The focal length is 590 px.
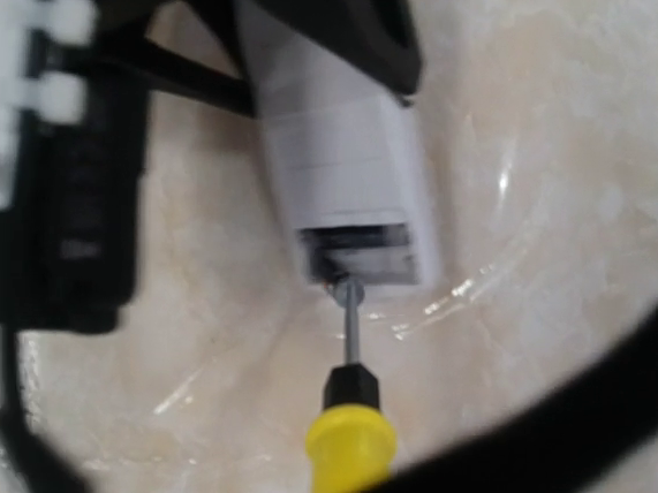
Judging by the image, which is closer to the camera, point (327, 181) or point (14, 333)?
point (14, 333)

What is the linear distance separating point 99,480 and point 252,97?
15.9 centimetres

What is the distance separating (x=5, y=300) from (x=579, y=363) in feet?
0.755

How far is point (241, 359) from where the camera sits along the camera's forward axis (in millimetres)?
225

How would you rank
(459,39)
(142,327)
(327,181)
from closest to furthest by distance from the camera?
(327,181) < (142,327) < (459,39)

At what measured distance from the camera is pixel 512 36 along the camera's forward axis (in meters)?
0.243

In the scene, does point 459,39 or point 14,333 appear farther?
point 459,39

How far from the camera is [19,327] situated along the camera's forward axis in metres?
0.093

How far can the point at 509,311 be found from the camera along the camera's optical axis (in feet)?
0.791

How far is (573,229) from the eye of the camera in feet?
0.807

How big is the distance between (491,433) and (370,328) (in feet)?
0.233

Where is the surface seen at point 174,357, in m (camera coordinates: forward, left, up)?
(0.221, 0.060, -0.043)

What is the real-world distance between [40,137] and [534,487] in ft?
0.789

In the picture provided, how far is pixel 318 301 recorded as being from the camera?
22.9 cm

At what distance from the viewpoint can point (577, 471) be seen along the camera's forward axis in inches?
9.68

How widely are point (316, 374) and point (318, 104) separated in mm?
105

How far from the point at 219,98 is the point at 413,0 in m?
0.102

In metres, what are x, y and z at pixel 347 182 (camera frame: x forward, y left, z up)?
(0.193, -0.006, 0.021)

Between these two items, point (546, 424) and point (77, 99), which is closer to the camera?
point (77, 99)

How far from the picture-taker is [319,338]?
0.752 ft

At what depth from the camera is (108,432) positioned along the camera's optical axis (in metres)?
0.217

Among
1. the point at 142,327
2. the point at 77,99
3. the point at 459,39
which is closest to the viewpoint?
the point at 77,99

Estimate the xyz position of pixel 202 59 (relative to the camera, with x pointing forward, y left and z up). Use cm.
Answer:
(22.4, 5.0, 7.4)
